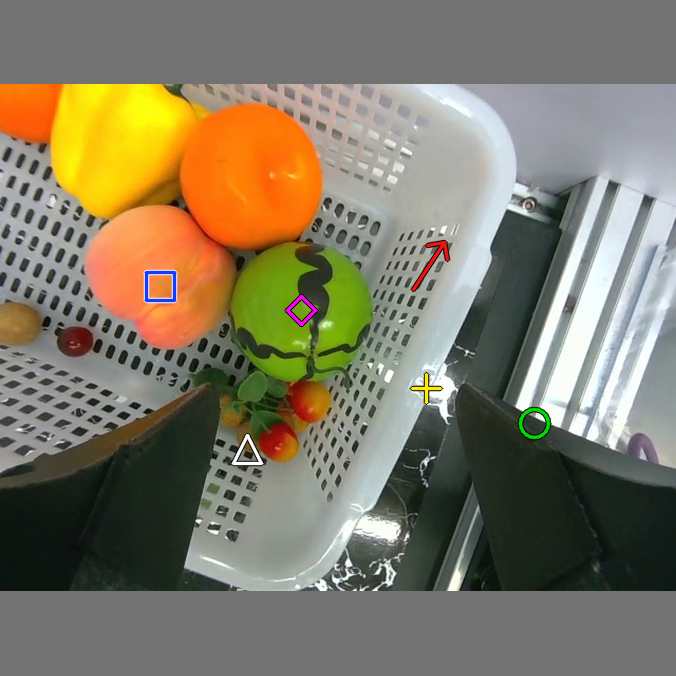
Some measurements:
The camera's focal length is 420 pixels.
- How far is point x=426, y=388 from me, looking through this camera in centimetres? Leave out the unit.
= 20.3
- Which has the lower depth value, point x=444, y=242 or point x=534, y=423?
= point x=534, y=423
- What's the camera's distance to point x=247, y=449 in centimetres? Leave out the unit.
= 27.5
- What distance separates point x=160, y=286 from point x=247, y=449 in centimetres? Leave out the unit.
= 12.3
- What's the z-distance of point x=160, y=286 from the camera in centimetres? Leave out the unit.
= 21.2
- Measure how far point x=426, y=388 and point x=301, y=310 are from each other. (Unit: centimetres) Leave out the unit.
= 7.3
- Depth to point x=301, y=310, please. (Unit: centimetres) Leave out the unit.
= 20.7
